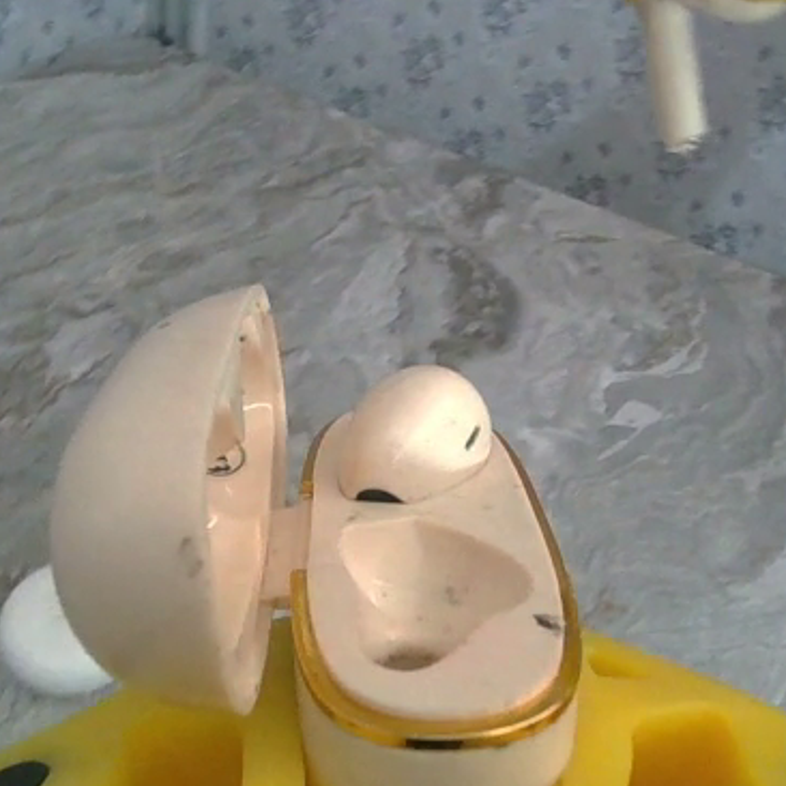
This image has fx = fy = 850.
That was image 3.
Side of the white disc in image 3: left.
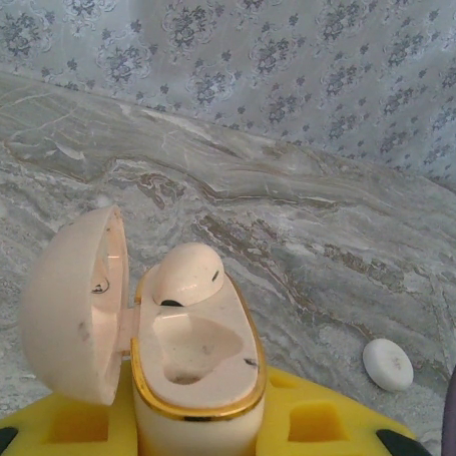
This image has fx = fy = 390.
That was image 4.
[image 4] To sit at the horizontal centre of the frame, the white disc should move left.
